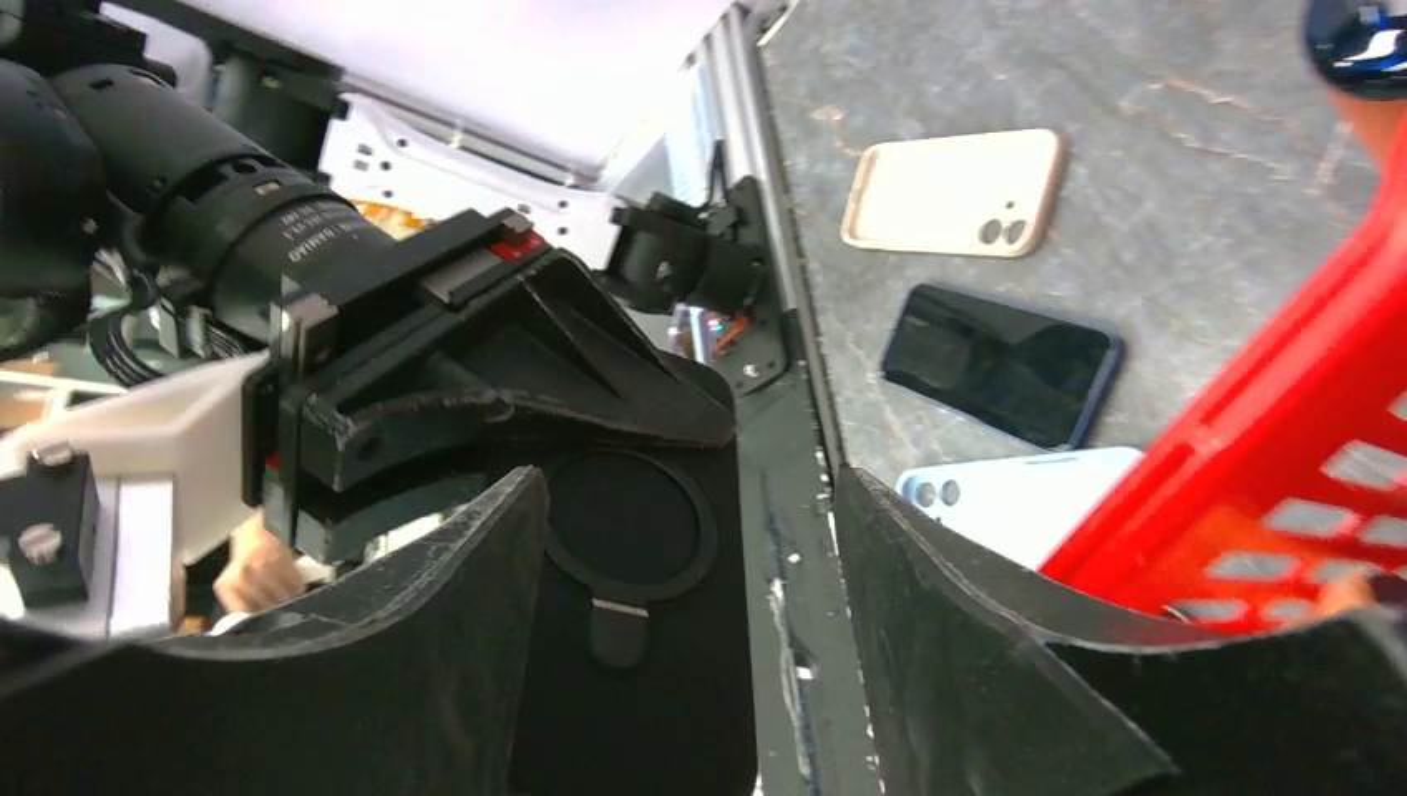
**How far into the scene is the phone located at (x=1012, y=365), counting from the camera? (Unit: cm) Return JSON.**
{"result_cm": 41.1}

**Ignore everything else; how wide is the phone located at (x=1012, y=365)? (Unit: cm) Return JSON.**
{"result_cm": 6.9}

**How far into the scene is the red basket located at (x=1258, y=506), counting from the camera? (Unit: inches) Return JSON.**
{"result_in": 5.4}

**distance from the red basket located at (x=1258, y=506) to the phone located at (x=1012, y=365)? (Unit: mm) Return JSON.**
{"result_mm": 285}

